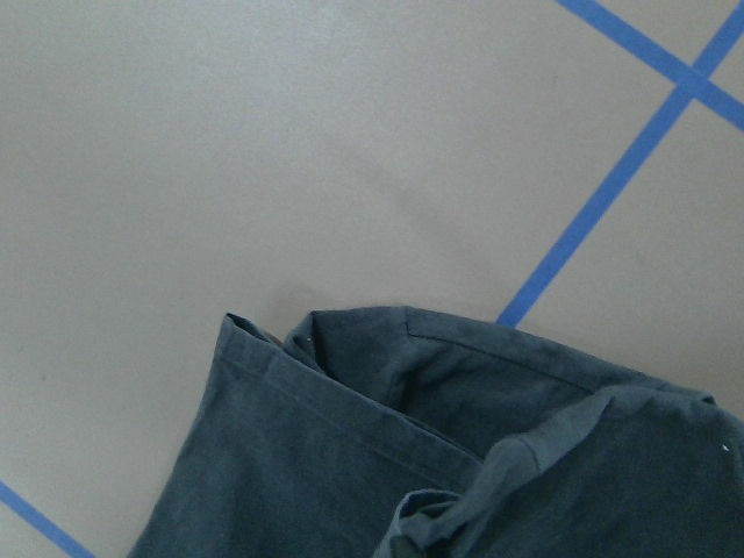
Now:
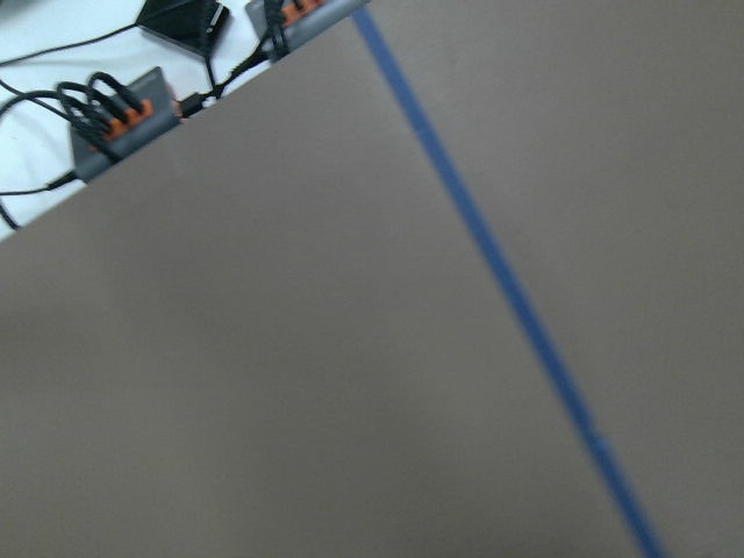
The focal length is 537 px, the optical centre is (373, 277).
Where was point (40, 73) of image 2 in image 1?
out of view
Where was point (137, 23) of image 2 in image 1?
out of view
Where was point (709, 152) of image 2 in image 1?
out of view
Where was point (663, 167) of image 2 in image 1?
out of view
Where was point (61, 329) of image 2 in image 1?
out of view
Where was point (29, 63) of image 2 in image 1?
out of view
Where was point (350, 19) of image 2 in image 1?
out of view
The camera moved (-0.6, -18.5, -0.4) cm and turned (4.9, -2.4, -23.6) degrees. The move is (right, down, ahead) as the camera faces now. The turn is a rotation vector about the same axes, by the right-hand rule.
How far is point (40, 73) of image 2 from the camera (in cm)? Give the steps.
In image 1: out of view, so can't triangulate
Estimated depth ~ 46.7 cm
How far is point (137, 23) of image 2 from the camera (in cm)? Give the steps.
In image 1: out of view, so can't triangulate
Estimated depth ~ 44.3 cm
